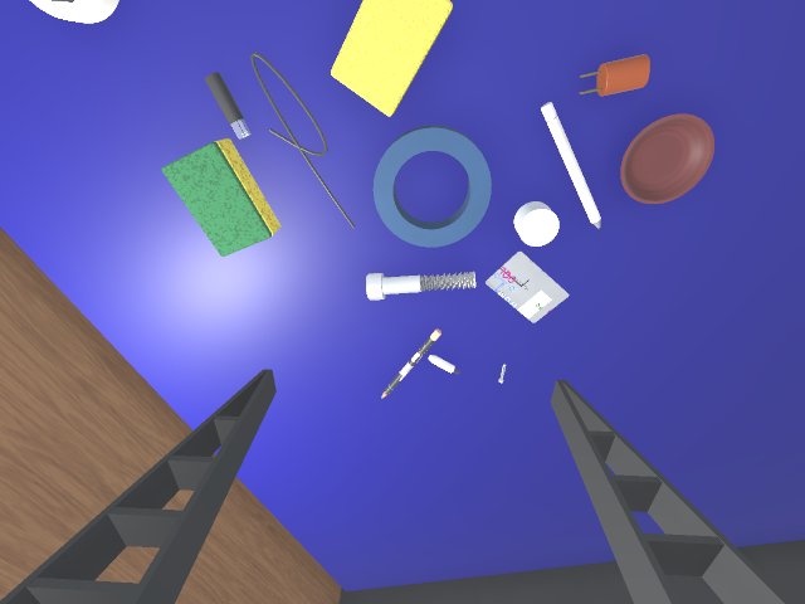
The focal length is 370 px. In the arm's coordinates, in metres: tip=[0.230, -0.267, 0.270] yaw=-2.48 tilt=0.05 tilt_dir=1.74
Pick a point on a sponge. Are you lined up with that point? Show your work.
Sponge: pixel (389, 48)
Going straight down, the gripper lands at: (424, 189)
Gap right in the picture ≈ -0.033 m
Gap up in the picture ≈ 0.120 m
Picture right, in the arm's axes = (cos(yaw), sin(yaw)) = (cos(-2.48), sin(-2.48)) = (-0.789, -0.614)
Picture up, in the arm's axes = (-sin(yaw), cos(yaw)) = (0.614, -0.789)
Move = gap right · picture right + gap up · picture up = -0.033 · (-0.789, -0.614) + 0.120 · (0.614, -0.789) = (0.100, -0.074) m
New position = tip + move = (0.230, -0.267) + (0.100, -0.074) = (0.330, -0.341) m
Distance to move = √(0.100² + (-0.074)²) = 0.124 m
Lined up (within 0.02 m)? 0.124 ≥ 0.02, so no
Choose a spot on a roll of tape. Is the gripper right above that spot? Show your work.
Roll of tape: pixel (454, 222)
Going straight down, the gripper lands at: (424, 189)
Gap right in the picture ≈ 0.032 m
Gap up in the picture ≈ -0.026 m
Picture right, in the arm's axes = (cos(yaw), sin(yaw)) = (cos(-2.48), sin(-2.48)) = (-0.789, -0.614)
Picture up, in the arm's axes = (-sin(yaw), cos(yaw)) = (0.614, -0.789)
Move = gap right · picture right + gap up · picture up = 0.032 · (-0.789, -0.614) + (-0.026) · (0.614, -0.789) = (-0.041, 0.001) m
New position = tip + move = (0.230, -0.267) + (-0.041, 0.001) = (0.189, -0.266) m
Distance to move = √((-0.041)² + 0.001²) = 0.041 m
Lined up (within 0.02 m)? 0.041 ≥ 0.02, so no
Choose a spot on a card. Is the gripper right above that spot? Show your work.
Card: pixel (526, 287)
Going straight down, the gripper lands at: (424, 189)
Gap right in the picture ≈ 0.123 m
Gap up in the picture ≈ -0.109 m
Picture right, in the arm's axes = (cos(yaw), sin(yaw)) = (cos(-2.48), sin(-2.48)) = (-0.789, -0.614)
Picture up, in the arm's axes = (-sin(yaw), cos(yaw)) = (0.614, -0.789)
Move = gap right · picture right + gap up · picture up = 0.123 · (-0.789, -0.614) + (-0.109) · (0.614, -0.789) = (-0.164, 0.010) m
New position = tip + move = (0.230, -0.267) + (-0.164, 0.010) = (0.066, -0.257) m
Distance to move = √((-0.164)² + 0.010²) = 0.164 m
Lined up (within 0.02 m)? 0.164 ≥ 0.02, so no
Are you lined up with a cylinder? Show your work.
Cylinder: pixel (536, 223)
Going straight down, the gripper lands at: (424, 189)
Gap right in the picture ≈ 0.113 m
Gap up in the picture ≈ -0.023 m
Picture right, in the arm's axes = (cos(yaw), sin(yaw)) = (cos(-2.48), sin(-2.48)) = (-0.789, -0.614)
Picture up, in the arm's axes = (-sin(yaw), cos(yaw)) = (0.614, -0.789)
Move = gap right · picture right + gap up · picture up = 0.113 · (-0.789, -0.614) + (-0.023) · (0.614, -0.789) = (-0.103, -0.051) m
New position = tip + move = (0.230, -0.267) + (-0.103, -0.051) = (0.127, -0.318) m
Distance to move = √((-0.103)² + (-0.051)²) = 0.115 m
Lined up (within 0.02 m)? 0.115 ≥ 0.02, so no
